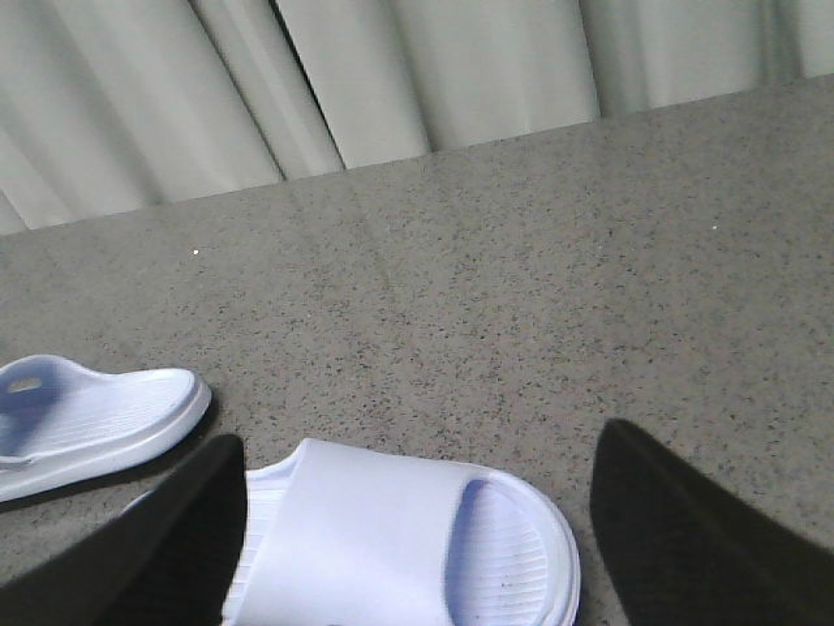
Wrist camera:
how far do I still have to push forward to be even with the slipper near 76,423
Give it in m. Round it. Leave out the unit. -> 0.27
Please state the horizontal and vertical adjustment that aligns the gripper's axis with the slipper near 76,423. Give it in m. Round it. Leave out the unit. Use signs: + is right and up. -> (-0.22, -0.15)
